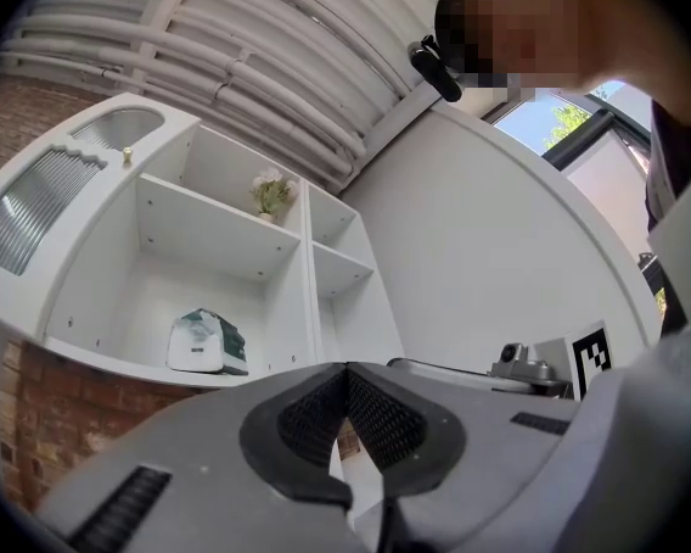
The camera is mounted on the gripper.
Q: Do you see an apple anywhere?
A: No.
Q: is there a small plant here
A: Yes.
